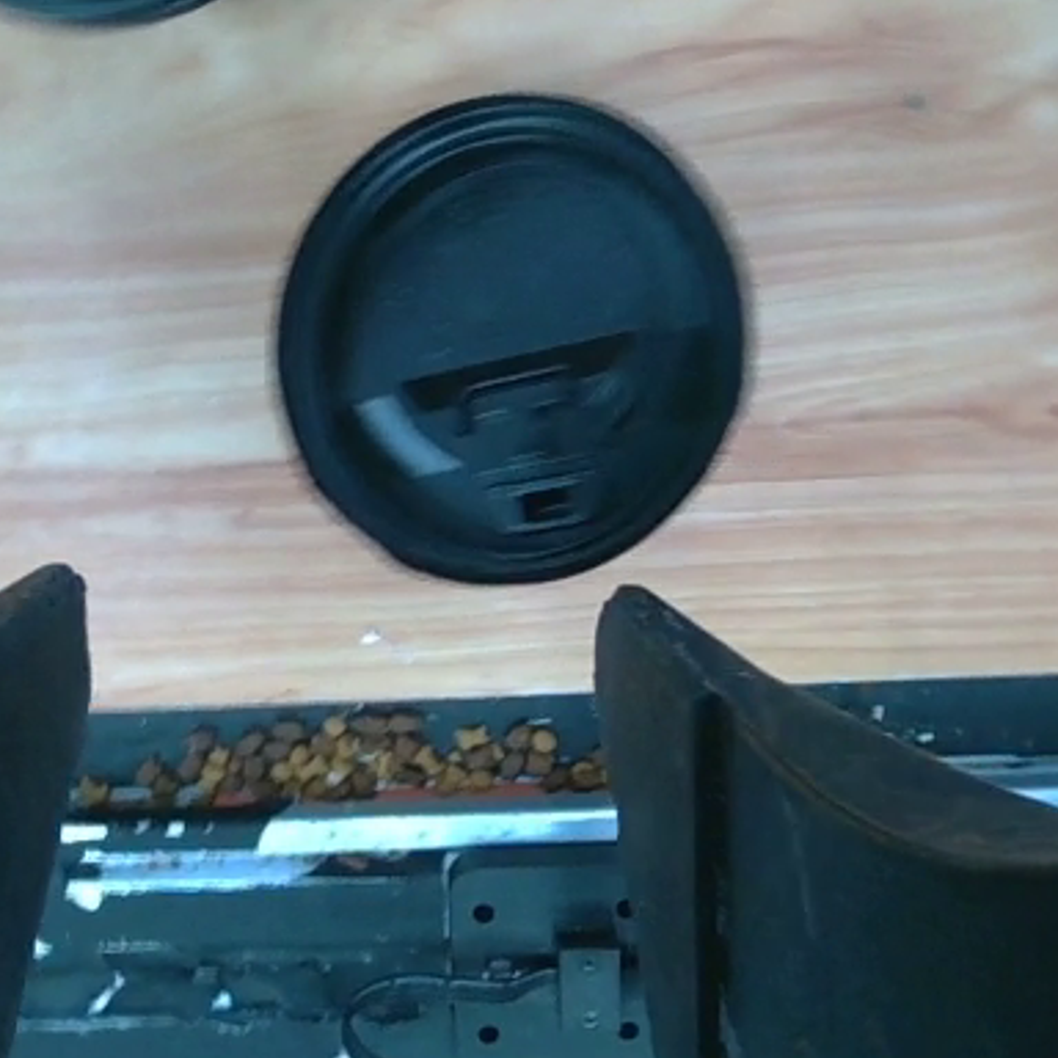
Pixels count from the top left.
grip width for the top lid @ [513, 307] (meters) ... 0.093
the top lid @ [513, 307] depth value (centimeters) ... 23.3
